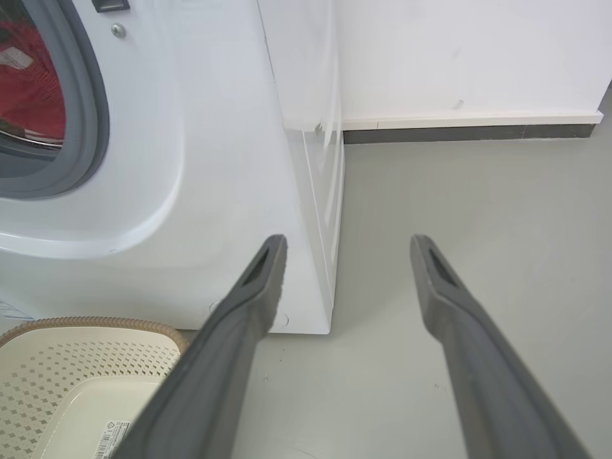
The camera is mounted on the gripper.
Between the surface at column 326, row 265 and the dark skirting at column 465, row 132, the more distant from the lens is the dark skirting at column 465, row 132.
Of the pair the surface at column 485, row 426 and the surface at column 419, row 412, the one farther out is the surface at column 419, row 412.
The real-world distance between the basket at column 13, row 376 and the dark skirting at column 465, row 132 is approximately 103.7 cm.
